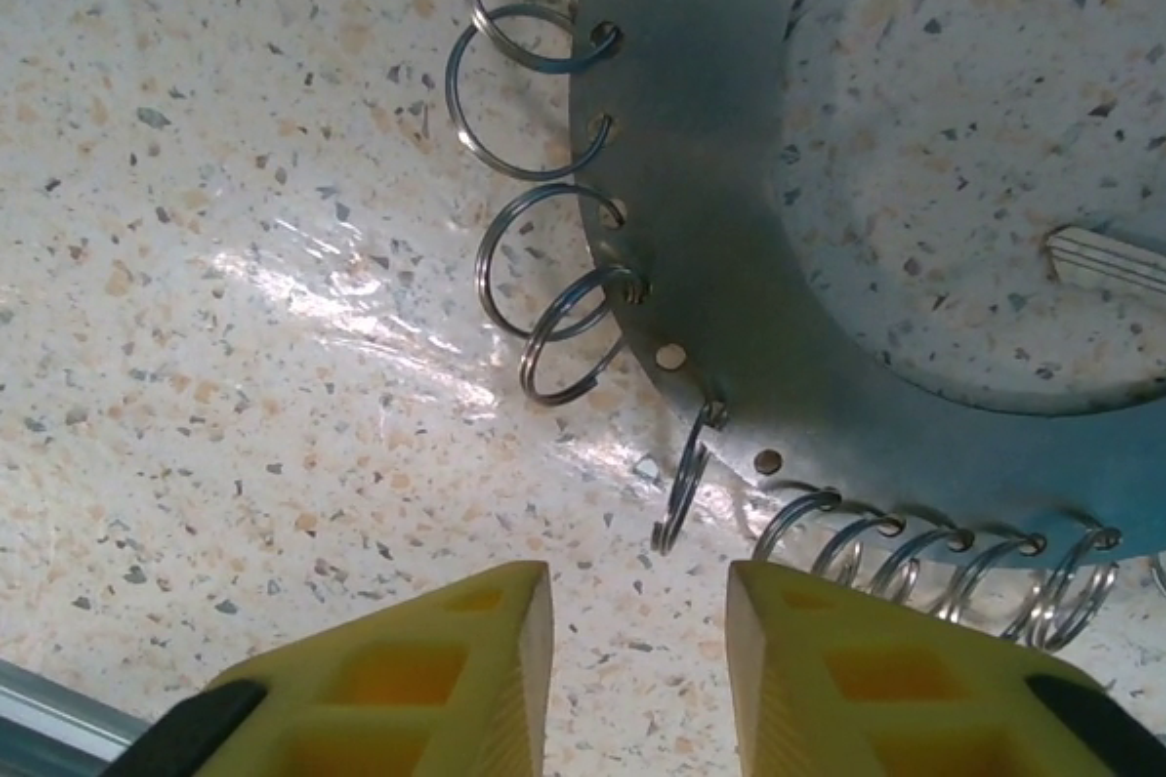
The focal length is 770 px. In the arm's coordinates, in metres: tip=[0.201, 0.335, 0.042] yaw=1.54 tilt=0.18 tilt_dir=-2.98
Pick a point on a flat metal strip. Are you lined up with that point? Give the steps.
Flat metal strip: pixel (1153, 286)
Going straight down, the gripper lands at: (645, 479)
Gap right in the picture ≈ 0.073 m
Gap up in the picture ≈ 0.032 m
Picture right, in the arm's axes = (cos(yaw), sin(yaw)) = (cos(1.54), sin(1.54)) = (0.031, 1.000)
Picture up, in the arm's axes = (-sin(yaw), cos(yaw)) = (-1.000, 0.031)
Move = gap right * picture right + gap up * picture up = 0.073 * (0.031, 1.000) + 0.032 * (-1.000, 0.031) = (-0.030, 0.074) m
Goal = tip + move = (0.201, 0.335) + (-0.030, 0.074) = (0.171, 0.409) m
Distance to move = sqrt((-0.030)^2 + 0.074^2) = 0.080 m
Lined up (within 0.02 m)? 0.080 >= 0.02, so no
